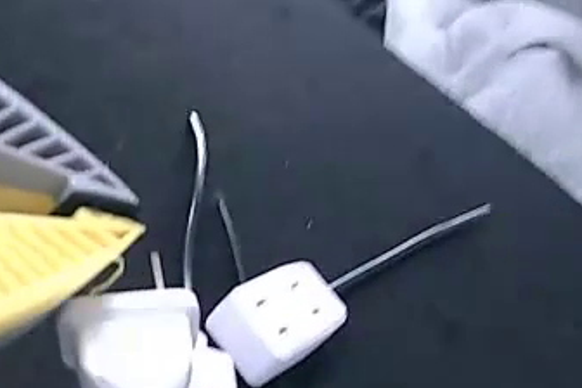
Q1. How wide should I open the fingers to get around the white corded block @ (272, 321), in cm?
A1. ~3.3 cm.

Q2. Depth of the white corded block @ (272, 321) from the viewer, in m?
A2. ~0.263 m.

